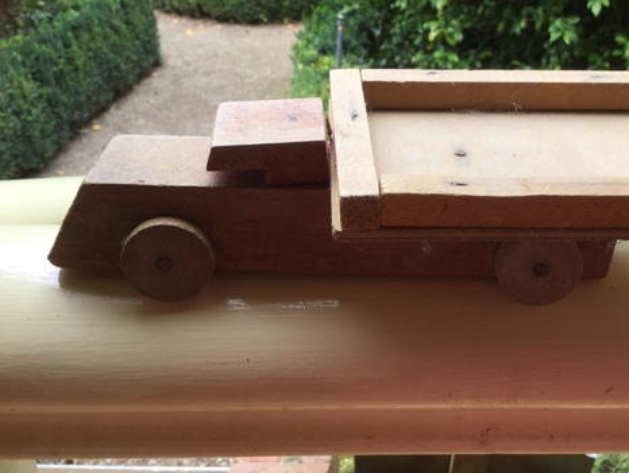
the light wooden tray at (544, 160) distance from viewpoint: 0.585 m
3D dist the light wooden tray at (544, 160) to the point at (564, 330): 0.086 m
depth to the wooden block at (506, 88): 0.627 m
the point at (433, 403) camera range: 0.599 m
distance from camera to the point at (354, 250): 0.605 m
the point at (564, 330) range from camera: 0.605 m
